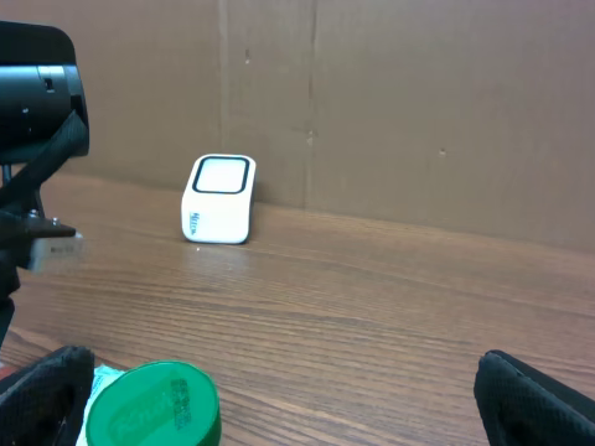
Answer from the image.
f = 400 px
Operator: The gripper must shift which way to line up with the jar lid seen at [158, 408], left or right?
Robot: left
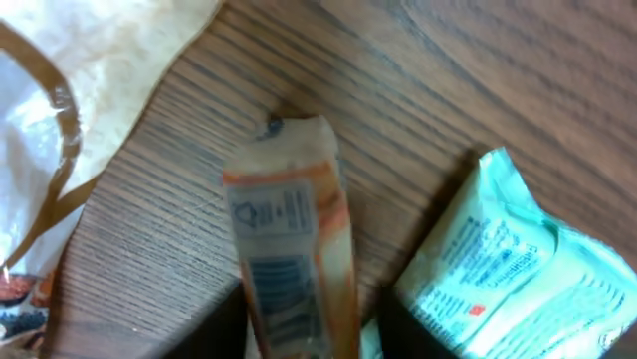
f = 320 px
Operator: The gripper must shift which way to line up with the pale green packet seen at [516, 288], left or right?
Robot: right
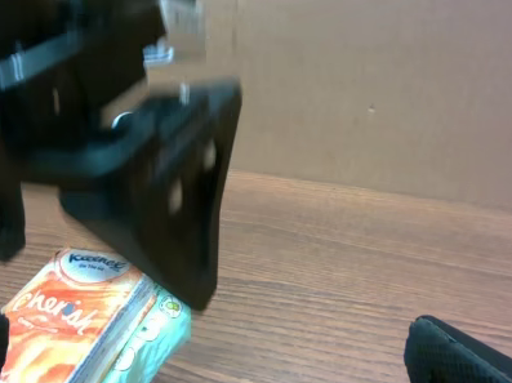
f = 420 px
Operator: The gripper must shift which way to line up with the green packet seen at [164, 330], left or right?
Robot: left
